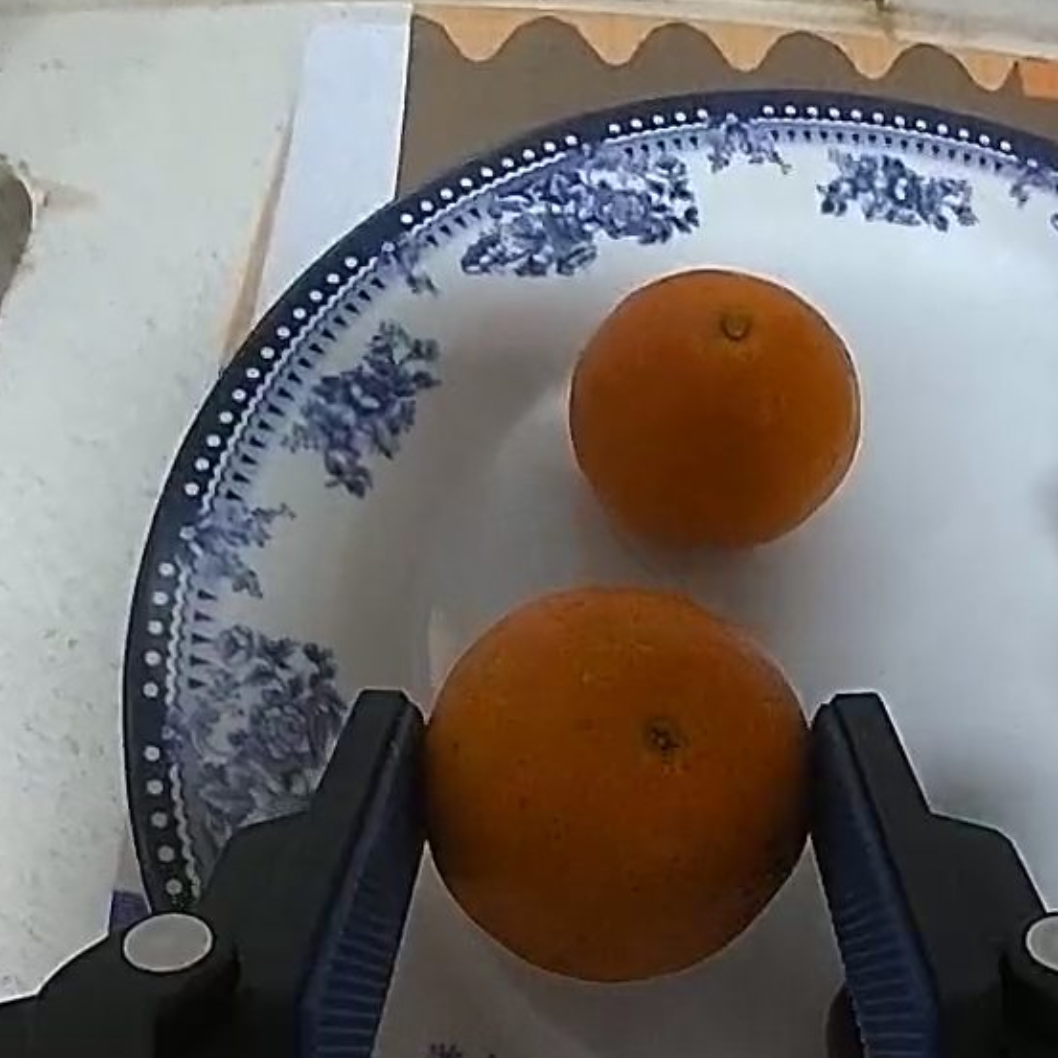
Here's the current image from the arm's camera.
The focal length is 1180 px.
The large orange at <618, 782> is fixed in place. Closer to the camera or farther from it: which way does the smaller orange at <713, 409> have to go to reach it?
closer

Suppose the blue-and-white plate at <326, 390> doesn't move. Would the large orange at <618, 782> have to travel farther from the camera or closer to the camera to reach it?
farther

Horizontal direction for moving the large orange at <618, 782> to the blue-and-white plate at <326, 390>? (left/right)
left

